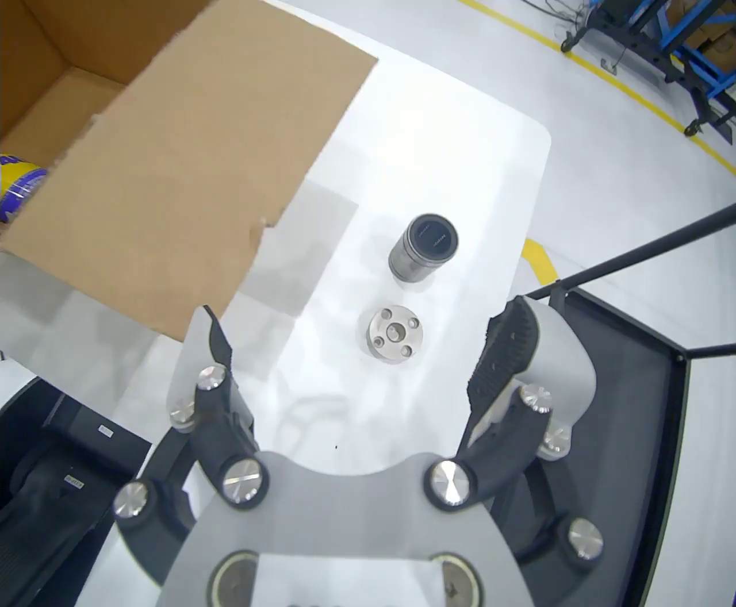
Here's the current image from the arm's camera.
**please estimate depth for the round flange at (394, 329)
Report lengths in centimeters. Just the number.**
29.1

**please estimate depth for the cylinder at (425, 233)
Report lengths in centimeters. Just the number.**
27.7

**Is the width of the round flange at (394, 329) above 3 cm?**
Yes.

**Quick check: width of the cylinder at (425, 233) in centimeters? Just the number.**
4.6

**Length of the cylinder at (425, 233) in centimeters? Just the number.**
8.0

